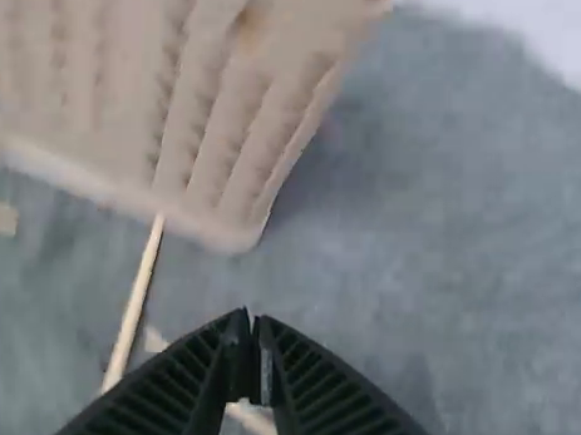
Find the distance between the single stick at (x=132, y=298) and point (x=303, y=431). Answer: Around 17.6 centimeters, point to point.
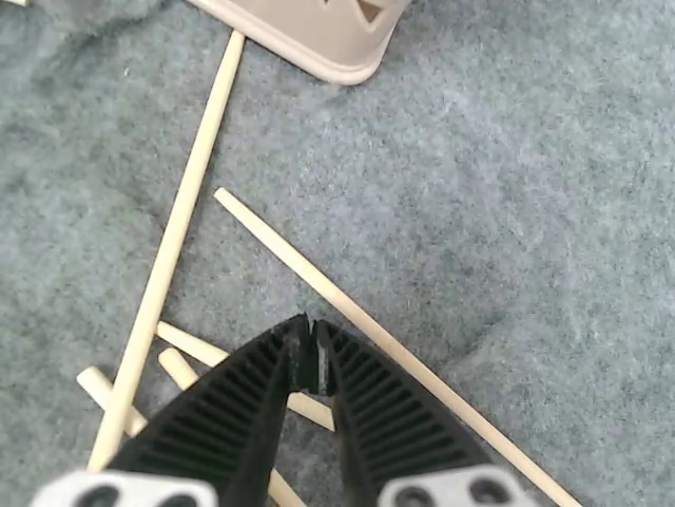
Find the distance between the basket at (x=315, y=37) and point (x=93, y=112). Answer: Around 7.5 centimeters, point to point.
